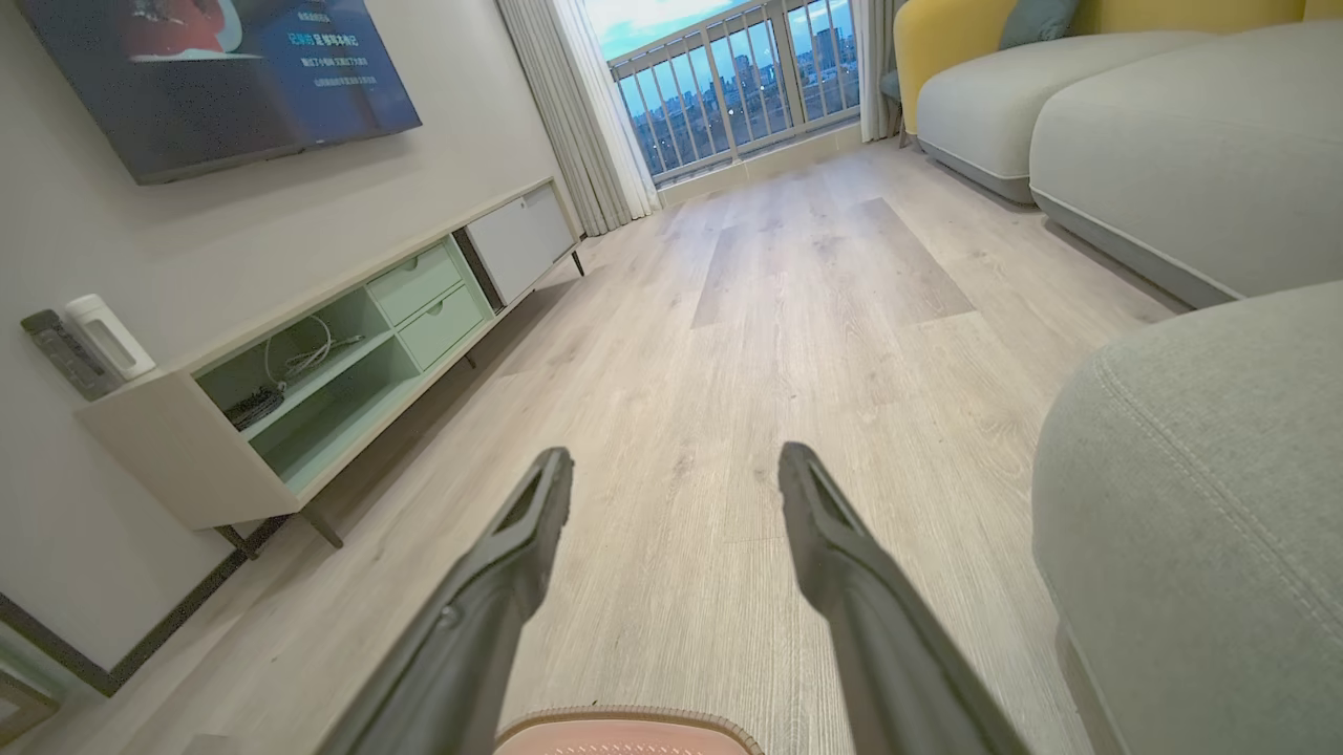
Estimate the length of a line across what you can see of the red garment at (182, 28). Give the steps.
Actual size ≈ 27.0 cm
Edges: (121, 28), (222, 28)
Size in pixels = 222 − 121 = 101 px
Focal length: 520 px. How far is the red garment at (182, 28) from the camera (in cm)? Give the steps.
Distance from the camera = focal length × actual size / size in pixels = 520 × 27.0 / 101 = 139.0 cm
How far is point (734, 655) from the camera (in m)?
0.681
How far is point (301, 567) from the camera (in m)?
1.252
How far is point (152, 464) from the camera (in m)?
1.114
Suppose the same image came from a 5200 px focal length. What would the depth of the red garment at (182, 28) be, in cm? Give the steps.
Distance from the camera = focal length × actual size / size in pixels = 5200 × 27.0 / 101 = 1390.1 cm
